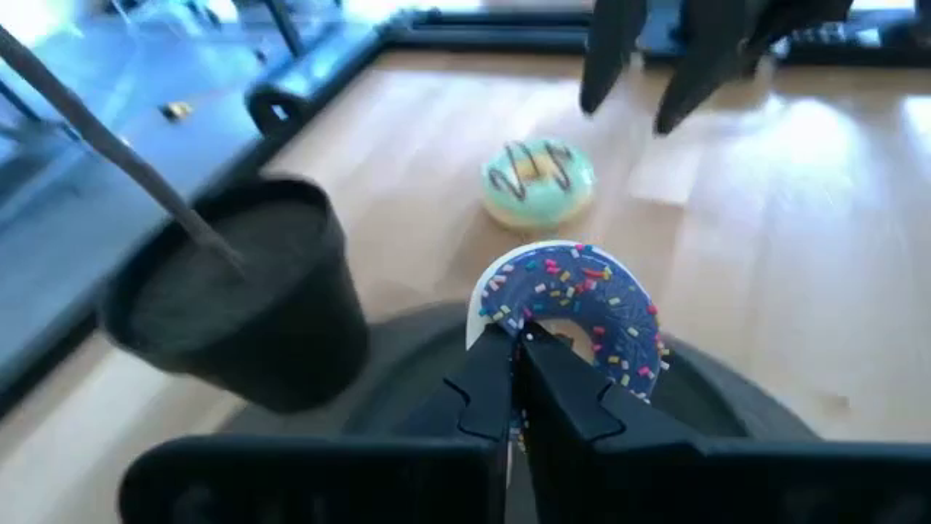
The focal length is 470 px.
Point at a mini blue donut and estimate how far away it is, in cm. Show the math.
Location: (563, 281)
Edges: (500, 265), (661, 343)
Size in the image = sqrt((661 - 500)**2 + (343 - 265)**2) = 179 px
True size ~ 4.1 cm
Depth = focal length * true size / size in the image = 470 * 4.1 / 179 = 10.8 cm
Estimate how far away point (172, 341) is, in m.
0.218
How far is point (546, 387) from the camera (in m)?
0.077
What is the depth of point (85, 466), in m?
0.284
